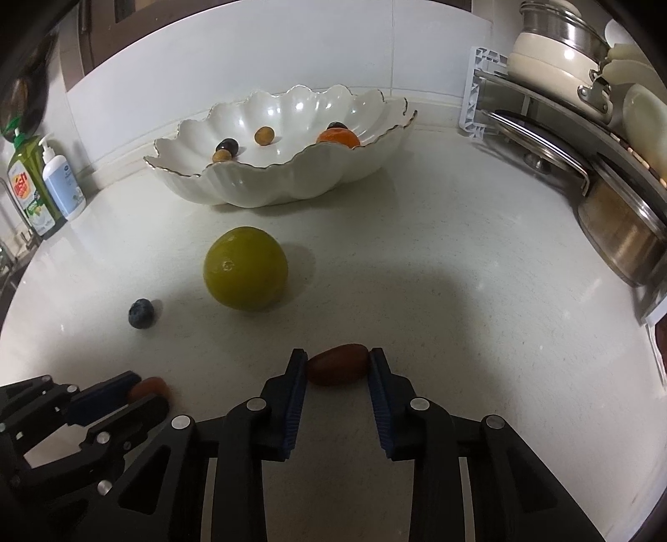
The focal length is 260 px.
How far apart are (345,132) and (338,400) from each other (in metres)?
0.232

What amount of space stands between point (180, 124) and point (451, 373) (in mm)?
387

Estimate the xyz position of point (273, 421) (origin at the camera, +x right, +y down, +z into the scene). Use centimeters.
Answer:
(-2.1, 4.4, 7.5)

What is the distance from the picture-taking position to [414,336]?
5.52 inches

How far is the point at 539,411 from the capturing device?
103mm

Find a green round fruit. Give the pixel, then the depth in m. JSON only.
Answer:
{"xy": [245, 268], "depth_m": 0.124}

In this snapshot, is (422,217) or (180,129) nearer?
(422,217)

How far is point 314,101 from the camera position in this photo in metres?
0.302

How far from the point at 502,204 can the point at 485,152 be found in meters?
0.159

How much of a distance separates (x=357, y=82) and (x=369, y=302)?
0.372 m

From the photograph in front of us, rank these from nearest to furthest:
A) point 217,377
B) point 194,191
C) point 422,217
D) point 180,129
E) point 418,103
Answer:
point 217,377
point 194,191
point 422,217
point 180,129
point 418,103

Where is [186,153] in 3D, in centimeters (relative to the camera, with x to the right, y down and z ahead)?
(-18.4, -16.3, 24.3)

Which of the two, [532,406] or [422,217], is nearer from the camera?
[532,406]

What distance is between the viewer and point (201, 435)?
6.5cm

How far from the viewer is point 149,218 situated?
0.751 ft

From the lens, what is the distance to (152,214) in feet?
0.764

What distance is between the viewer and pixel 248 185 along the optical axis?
156 millimetres

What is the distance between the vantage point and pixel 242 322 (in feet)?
0.489

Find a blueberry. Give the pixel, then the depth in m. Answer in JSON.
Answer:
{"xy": [141, 313], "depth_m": 0.139}

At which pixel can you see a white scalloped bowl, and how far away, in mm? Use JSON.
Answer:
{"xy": [267, 183], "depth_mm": 158}
